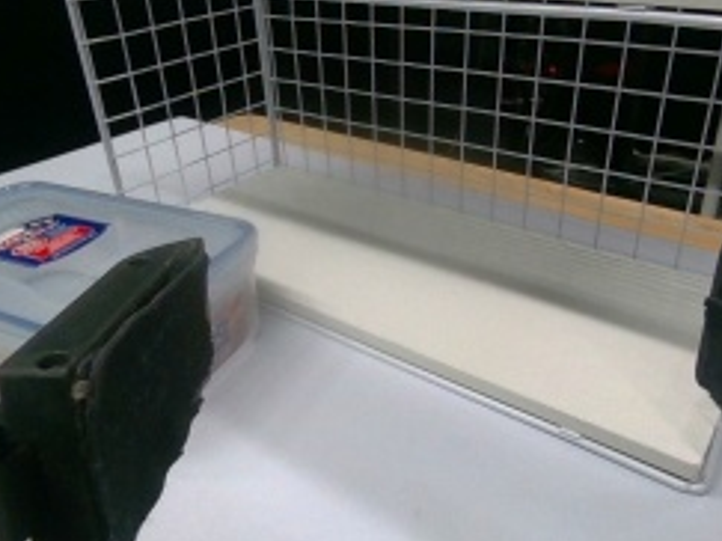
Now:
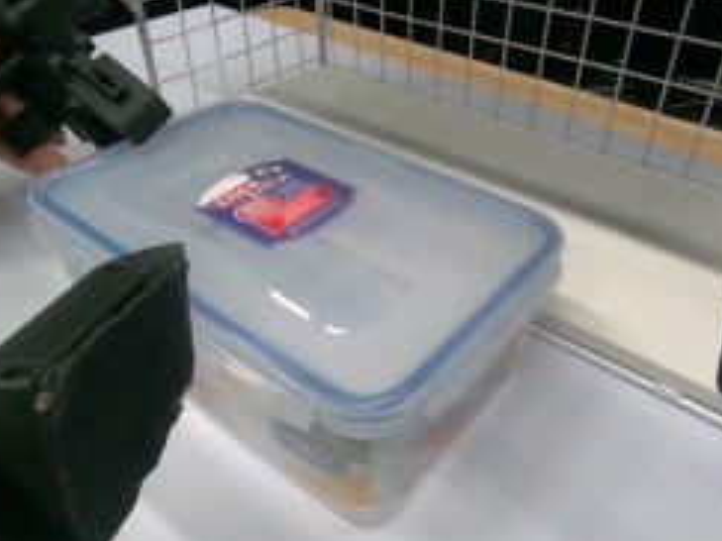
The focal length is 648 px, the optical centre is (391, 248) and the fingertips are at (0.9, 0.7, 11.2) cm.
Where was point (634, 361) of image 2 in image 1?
[536, 407]
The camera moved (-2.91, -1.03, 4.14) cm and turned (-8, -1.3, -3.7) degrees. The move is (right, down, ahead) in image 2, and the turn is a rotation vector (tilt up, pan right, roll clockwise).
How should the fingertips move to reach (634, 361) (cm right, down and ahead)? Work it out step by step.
Match in image 1: (536, 407)
Lens distortion: small
With the camera's turn undone = (536, 407) rotated by (8, 1.3, 3.7) degrees = (540, 324)
Parallax in x = 540 - 634 = -94 px
Pixels from centre = 540 - 391 = 149 px
Depth = (focal length * move right - pixels from centre * move ahead) / parallax = (648 * (-2.91) - 149 * 4.14) / (-94) = (-1885.68 - 616.86) / (-94) = -2502.54 / (-94) = 26.6 cm
Right of the camera = (x - centre x) * depth / focal length = (634 - 391) * 26.6 / 648 = 10.0 cm
Down from the camera = (y - centre y) * depth / focal length = (361 - 248) * 26.6 / 648 = 4.6 cm
From the fingertips = (right, down, depth) - fingertips = (10.0, 4.6, 26.6) - (0.9, 0.7, 11.2) = (9.1, 3.9, 15.4) cm
Between the fingers? no
